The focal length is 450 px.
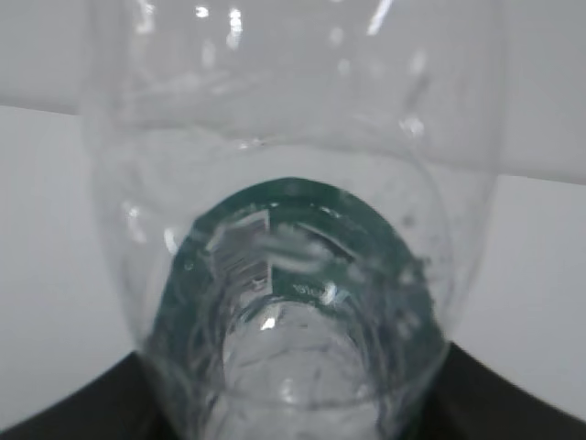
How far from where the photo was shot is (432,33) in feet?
1.157

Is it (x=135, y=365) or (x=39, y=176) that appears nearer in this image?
(x=135, y=365)

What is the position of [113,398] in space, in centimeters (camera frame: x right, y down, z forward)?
(-2.8, 3.0, 6.9)

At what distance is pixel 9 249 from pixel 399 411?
0.288 m

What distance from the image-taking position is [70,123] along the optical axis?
17.33 inches

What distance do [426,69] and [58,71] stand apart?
0.344 meters

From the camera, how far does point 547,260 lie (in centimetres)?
31.8

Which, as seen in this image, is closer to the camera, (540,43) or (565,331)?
(565,331)

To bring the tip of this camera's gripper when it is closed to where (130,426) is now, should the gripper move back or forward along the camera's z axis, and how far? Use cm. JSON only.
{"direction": "back", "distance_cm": 6.0}

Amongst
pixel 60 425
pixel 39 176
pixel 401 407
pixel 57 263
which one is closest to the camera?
pixel 60 425

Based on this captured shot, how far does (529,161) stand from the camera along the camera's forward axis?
439mm

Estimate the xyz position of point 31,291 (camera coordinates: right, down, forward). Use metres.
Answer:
(-0.153, 0.051, 0.264)

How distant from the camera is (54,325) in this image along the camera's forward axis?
24.5cm

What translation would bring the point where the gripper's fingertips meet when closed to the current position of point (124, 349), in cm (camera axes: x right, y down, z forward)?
(-8.8, 5.1, 11.5)

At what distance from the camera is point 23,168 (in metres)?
0.370

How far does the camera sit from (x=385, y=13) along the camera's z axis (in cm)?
34.6

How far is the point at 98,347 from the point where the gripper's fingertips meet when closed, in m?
0.161

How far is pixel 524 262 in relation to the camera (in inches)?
12.37

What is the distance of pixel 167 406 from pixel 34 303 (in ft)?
0.746

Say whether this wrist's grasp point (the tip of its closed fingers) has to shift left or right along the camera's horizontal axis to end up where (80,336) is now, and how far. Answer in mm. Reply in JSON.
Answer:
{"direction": "left", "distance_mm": 113}

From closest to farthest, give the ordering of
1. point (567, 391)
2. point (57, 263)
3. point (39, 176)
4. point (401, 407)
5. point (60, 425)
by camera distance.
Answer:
point (60, 425) < point (401, 407) < point (567, 391) < point (57, 263) < point (39, 176)

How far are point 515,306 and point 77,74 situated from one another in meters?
0.424

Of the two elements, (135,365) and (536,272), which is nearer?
(135,365)

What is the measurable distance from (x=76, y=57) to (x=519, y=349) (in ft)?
1.424

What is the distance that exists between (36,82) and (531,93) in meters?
0.467

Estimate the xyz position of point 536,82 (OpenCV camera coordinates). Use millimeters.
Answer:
(209, -105, 392)

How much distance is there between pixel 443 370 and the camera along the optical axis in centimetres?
7.6
